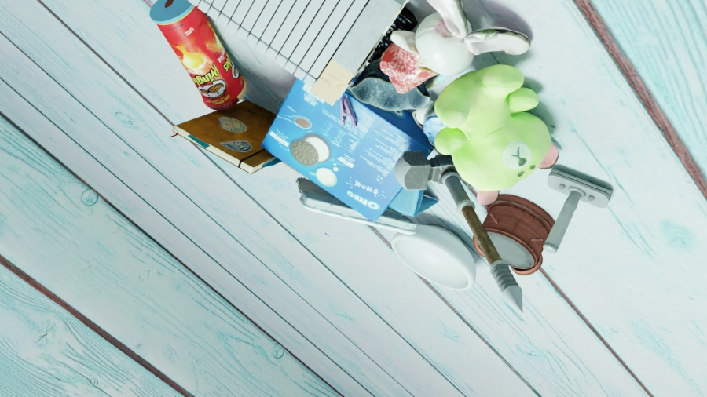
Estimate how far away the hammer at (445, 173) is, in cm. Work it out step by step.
Opposite edges: (396, 163), (523, 302)
Actual size across the view: about 25.2 cm
Size in the image = sqrt((523 - 396)^2 + (302 - 163)^2) = 188 px
Focal length: about 720 px
Distance from the camera = focal length * actual size / size in the image = 720 * 25.2 / 188 = 96.5 cm
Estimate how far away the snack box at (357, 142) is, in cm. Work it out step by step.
Opposite edges: (269, 128), (422, 208)
Actual size across the view: about 28.0 cm
Size in the image = sqrt((422 - 269)^2 + (208 - 128)^2) = 173 px
Distance from the camera = focal length * actual size / size in the image = 720 * 28.0 / 173 = 116.5 cm
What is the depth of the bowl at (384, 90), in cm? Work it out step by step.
Opposite edges: (364, 68), (432, 104)
Actual size across the view: about 10.8 cm
Size in the image = sqrt((432 - 364)^2 + (104 - 68)^2) = 77 px
Distance from the camera = focal length * actual size / size in the image = 720 * 10.8 / 77 = 101.0 cm
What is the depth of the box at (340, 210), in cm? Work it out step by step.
Opposite edges: (297, 187), (414, 232)
Actual size across the view: about 22.8 cm
Size in the image = sqrt((414 - 297)^2 + (232 - 187)^2) = 125 px
Distance from the camera = focal length * actual size / size in the image = 720 * 22.8 / 125 = 131.3 cm
